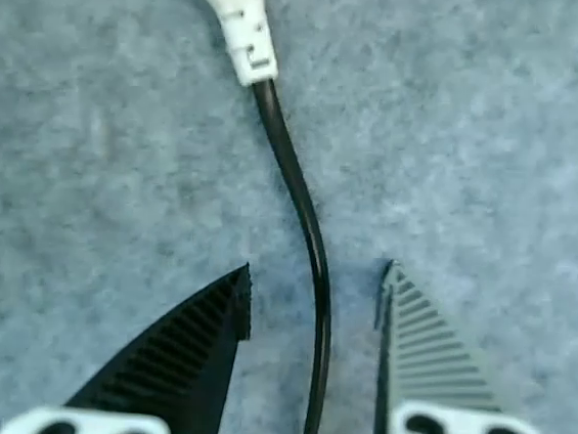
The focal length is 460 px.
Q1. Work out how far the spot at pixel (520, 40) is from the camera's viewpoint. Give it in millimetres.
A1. Its depth is about 101 mm.

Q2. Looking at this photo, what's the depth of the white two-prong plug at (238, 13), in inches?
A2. Looks like 3.9 in.

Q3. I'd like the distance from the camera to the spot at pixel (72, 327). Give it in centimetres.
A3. Somewhere near 12.9 cm.

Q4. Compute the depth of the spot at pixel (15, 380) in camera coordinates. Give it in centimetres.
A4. That's 13.5 cm.

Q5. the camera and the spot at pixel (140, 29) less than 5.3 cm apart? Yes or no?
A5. no

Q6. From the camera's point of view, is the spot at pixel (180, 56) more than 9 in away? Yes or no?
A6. no

